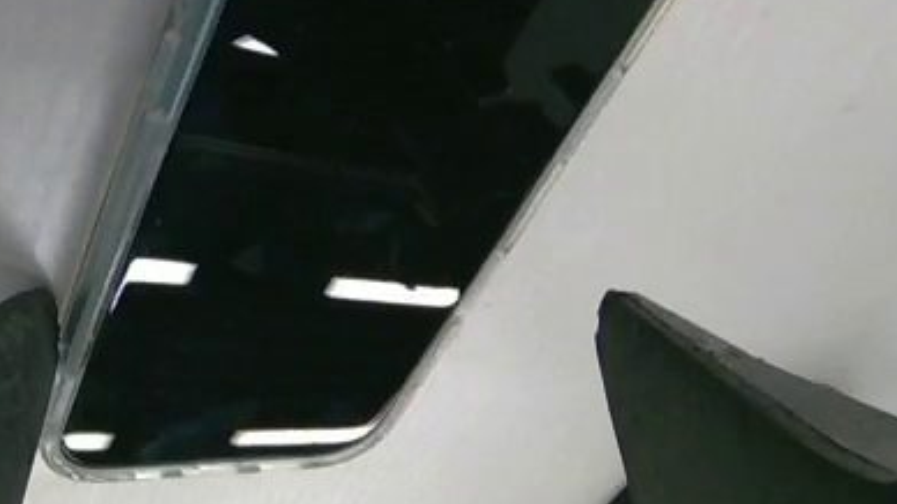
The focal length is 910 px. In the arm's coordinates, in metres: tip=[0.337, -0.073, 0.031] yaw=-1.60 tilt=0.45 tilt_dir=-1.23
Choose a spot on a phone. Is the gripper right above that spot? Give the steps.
Phone: at (401, 75)
Going straight down, the gripper lands at: (307, 277)
Offset right in the image ~ 0.015 m
Offset up in the image ~ 0.037 m
Image right, in the arm's axes = (cos(yaw), sin(yaw)) = (cos(-1.60), sin(-1.60)) = (-0.029, -1.000)
Image up, in the arm's axes = (-sin(yaw), cos(yaw)) = (1.000, -0.029)
Move = offset right * image right + offset up * image up = 0.015 * (-0.029, -1.000) + 0.037 * (1.000, -0.029) = (0.037, -0.016) m
Goal = tip + move = (0.337, -0.073) + (0.037, -0.016) = (0.374, -0.089) m
Distance to move = sqrt(0.037**2 + (-0.016)**2) = 0.040 m
Lined up (within 0.02 m)? 0.040 >= 0.02, so no
